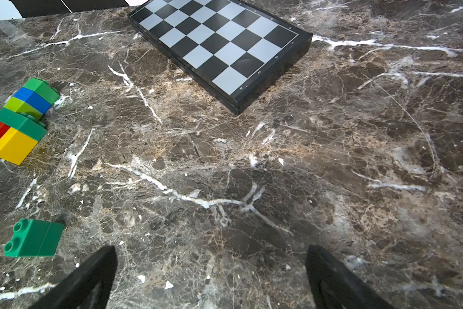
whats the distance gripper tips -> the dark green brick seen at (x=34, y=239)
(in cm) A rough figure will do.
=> 20 cm.
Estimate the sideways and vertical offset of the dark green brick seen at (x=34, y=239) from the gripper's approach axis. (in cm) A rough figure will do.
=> 18 cm to the left; 8 cm down.
